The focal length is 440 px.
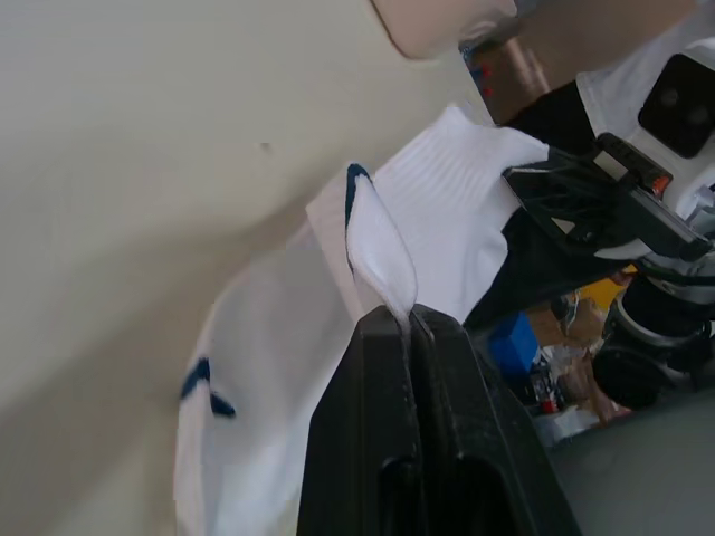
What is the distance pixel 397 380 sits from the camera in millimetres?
66

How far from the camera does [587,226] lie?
0.762 ft

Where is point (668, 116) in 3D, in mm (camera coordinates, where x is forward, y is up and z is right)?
(225, 78, 161)

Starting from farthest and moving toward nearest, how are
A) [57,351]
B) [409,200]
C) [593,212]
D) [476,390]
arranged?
[593,212] → [409,200] → [57,351] → [476,390]

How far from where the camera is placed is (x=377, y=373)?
67 millimetres

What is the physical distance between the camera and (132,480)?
12.9cm

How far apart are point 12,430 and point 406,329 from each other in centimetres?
10.9

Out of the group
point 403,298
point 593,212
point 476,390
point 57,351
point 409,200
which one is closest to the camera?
point 476,390

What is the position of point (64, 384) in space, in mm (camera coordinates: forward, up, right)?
(126, -35, -86)

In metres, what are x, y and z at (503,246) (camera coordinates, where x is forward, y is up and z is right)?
(0.224, 0.010, 0.074)

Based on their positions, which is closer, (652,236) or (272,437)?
(272,437)

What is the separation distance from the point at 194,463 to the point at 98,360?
0.147ft

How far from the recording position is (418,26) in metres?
0.429

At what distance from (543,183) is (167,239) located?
0.178 metres

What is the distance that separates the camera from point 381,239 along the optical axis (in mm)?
98

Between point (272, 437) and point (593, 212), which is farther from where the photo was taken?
point (593, 212)

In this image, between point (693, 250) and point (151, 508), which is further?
point (693, 250)

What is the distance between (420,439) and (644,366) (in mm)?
364

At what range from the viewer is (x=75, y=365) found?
0.426 feet

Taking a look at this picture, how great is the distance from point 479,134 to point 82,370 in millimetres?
190

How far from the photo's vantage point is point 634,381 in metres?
0.354

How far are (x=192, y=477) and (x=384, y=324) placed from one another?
99 millimetres

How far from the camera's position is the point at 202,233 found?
0.598 ft
